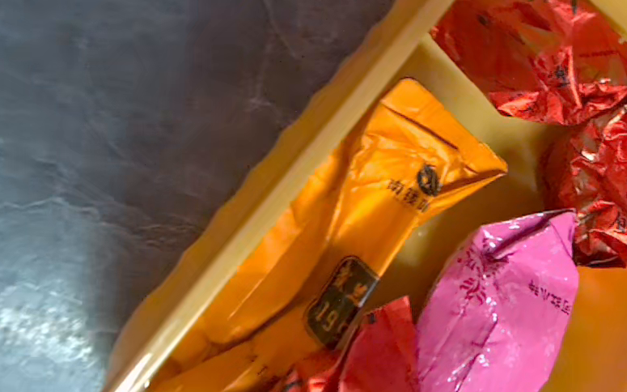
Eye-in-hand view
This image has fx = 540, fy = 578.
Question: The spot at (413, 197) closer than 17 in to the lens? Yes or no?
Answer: yes

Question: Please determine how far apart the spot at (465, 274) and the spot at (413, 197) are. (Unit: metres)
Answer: 0.037 m or so.

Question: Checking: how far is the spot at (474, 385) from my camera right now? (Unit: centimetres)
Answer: Maybe 19.8 cm.

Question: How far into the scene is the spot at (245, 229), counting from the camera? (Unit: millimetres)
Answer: Roughly 139 mm.

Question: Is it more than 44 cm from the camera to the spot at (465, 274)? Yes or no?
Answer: no

